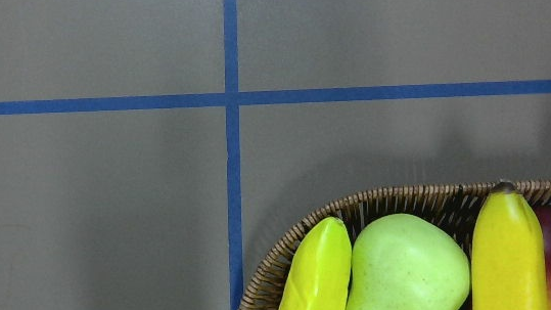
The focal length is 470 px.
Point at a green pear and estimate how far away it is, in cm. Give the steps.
Pixel: (410, 283)
Endpoints: (352, 280), (466, 296)
Apparent size = √((466 − 352)² + (296 − 280)²) = 115 px
Physical size ≈ 6.4 cm
Distance = focal length × physical size ÷ apparent size = 470 × 6.4 ÷ 115 = 26.2 cm
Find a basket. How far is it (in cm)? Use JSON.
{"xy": [449, 206], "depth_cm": 31.4}
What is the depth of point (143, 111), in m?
0.36
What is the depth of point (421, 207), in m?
0.31
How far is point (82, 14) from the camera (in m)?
0.36
